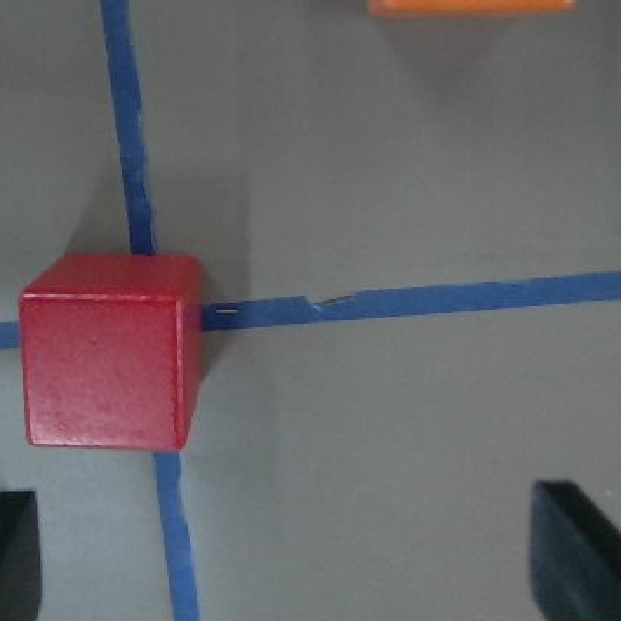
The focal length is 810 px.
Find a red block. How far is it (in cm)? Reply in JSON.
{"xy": [108, 324], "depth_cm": 23.0}
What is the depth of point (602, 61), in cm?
25.4
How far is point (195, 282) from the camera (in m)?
0.26
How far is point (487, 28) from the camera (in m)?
0.26
